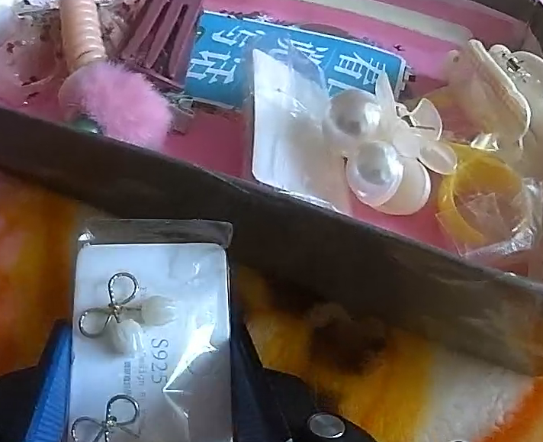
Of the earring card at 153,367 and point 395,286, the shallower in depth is the earring card at 153,367.
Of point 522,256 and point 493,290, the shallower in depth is point 493,290.
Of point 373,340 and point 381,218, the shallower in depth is point 373,340.
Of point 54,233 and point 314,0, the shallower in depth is point 54,233.
